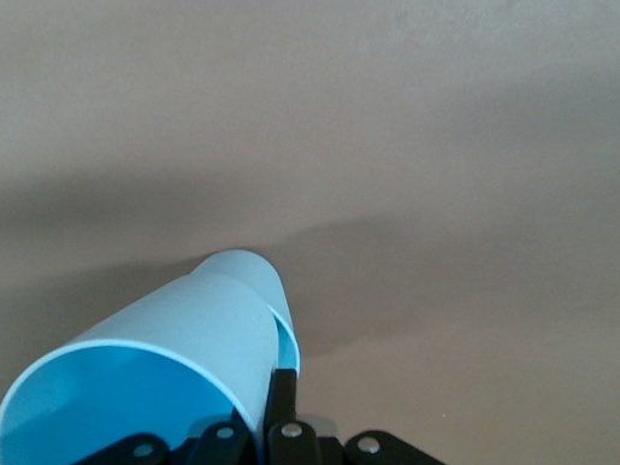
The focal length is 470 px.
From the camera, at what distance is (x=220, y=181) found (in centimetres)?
26.9

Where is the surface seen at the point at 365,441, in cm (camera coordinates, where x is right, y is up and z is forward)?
(1.3, -4.9, 11.1)

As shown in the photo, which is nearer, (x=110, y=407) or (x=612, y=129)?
(x=110, y=407)

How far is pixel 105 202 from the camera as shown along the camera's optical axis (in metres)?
0.27

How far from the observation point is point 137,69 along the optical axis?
0.818 feet

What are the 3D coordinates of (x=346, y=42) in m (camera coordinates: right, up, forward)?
(0.020, 0.103, 0.251)

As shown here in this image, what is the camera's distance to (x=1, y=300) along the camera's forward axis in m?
0.28

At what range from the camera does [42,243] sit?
10.83 inches

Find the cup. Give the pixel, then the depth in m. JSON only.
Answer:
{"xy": [172, 334], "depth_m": 0.126}

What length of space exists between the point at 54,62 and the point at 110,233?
0.325ft

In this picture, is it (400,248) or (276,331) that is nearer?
(276,331)

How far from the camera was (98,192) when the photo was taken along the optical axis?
0.27 m

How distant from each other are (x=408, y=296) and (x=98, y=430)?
0.20 meters

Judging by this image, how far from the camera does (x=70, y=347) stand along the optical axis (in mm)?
119

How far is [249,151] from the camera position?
0.27 metres

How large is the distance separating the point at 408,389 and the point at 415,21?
0.755 ft

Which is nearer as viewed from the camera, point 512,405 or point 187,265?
point 187,265

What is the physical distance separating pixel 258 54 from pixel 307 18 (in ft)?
0.11
